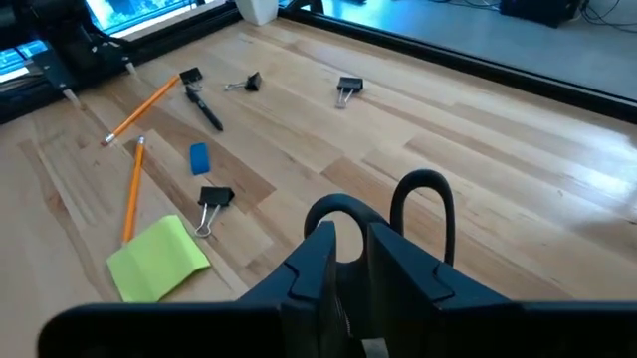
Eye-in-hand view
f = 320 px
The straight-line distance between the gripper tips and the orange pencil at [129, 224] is 12.2 inches.
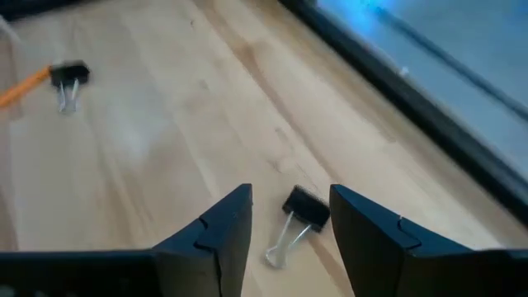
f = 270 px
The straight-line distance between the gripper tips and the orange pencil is 12.5 inches.
